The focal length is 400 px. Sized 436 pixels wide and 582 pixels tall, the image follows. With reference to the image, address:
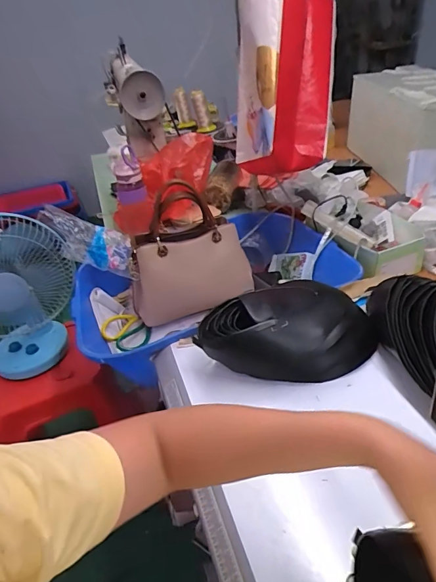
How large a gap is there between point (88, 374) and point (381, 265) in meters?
0.818

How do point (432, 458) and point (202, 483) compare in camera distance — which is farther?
point (202, 483)

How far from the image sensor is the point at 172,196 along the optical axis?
32.81 inches

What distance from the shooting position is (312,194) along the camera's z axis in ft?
4.088

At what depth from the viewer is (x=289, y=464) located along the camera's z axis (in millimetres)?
349

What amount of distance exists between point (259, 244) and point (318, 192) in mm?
327

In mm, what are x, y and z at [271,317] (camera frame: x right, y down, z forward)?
(83, 41, 631)

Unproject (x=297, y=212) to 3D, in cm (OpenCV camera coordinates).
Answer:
(22.9, -22.6, 116.4)

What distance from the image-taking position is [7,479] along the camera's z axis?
0.877 feet

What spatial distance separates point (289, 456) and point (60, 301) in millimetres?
867

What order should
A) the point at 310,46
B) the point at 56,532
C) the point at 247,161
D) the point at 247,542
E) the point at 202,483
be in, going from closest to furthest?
the point at 56,532 → the point at 202,483 → the point at 247,542 → the point at 310,46 → the point at 247,161

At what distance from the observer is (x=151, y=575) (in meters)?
1.106

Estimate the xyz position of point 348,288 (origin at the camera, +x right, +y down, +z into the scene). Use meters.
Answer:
(0.264, -0.006, 0.815)

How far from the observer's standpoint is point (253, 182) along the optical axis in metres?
1.303

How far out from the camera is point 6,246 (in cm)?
96.0

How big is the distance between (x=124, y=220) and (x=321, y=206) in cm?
54.5

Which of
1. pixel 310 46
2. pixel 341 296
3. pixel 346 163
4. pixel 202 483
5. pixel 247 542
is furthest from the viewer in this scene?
pixel 346 163

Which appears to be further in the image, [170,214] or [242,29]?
[170,214]

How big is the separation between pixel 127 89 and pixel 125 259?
1.558 feet

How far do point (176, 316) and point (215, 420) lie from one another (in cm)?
61.6

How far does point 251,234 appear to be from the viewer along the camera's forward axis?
1123 mm

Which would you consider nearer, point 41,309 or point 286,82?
point 286,82

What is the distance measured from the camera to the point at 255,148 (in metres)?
1.065
